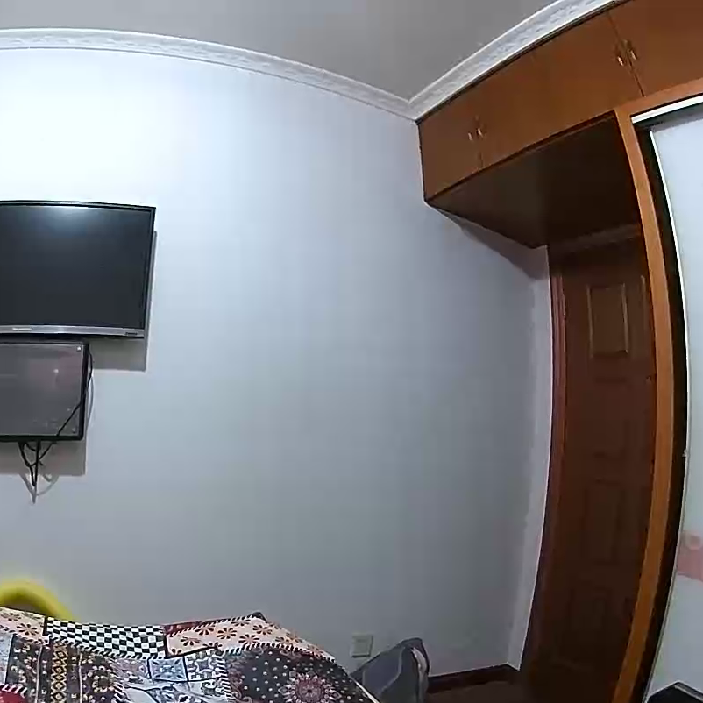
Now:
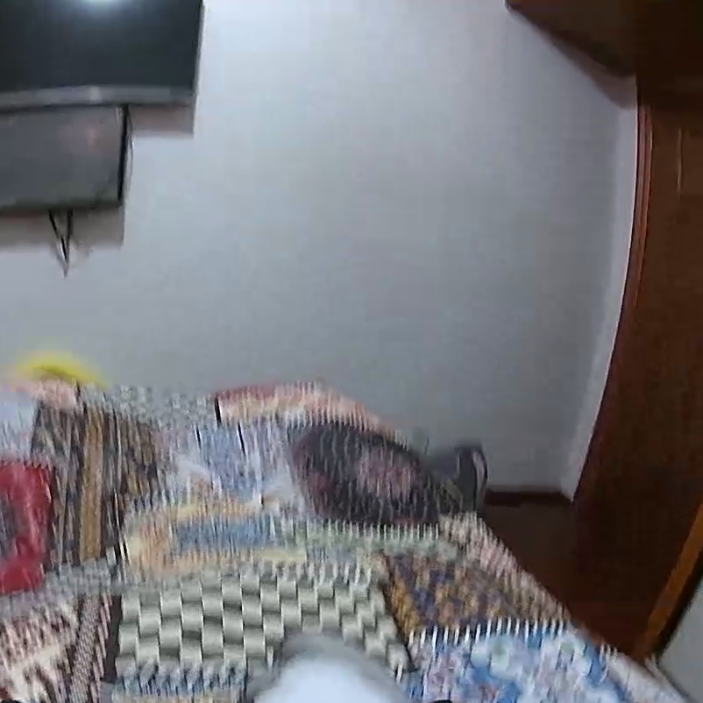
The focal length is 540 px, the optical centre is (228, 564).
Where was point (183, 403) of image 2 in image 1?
[136, 637]
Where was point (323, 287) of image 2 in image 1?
[265, 508]
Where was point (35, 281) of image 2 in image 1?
[7, 505]
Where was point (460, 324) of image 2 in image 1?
[394, 527]
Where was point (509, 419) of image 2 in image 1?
[449, 607]
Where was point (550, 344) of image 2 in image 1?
[482, 529]
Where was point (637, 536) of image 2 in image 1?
[582, 693]
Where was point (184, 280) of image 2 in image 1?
[139, 508]
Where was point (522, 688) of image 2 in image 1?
out of view
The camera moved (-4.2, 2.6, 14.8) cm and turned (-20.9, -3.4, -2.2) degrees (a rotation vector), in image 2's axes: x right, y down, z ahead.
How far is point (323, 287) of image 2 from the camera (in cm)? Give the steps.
Match in image 1: (265, 508)
Lens distortion: too large to triangulate
Depth by eye ≈ 143.4 cm
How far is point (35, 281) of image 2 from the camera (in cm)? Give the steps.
Match in image 1: (7, 505)
Lens distortion: too large to triangulate
Depth by eye ≈ 125.1 cm
